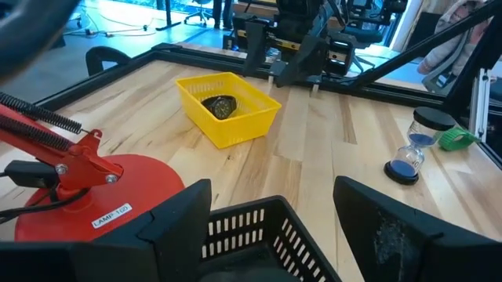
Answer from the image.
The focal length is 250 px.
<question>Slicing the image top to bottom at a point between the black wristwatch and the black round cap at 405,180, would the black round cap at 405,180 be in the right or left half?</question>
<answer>right</answer>
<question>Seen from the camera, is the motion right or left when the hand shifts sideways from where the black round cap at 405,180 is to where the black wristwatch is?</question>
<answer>left</answer>
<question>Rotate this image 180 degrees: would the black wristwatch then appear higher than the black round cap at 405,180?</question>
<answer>no</answer>
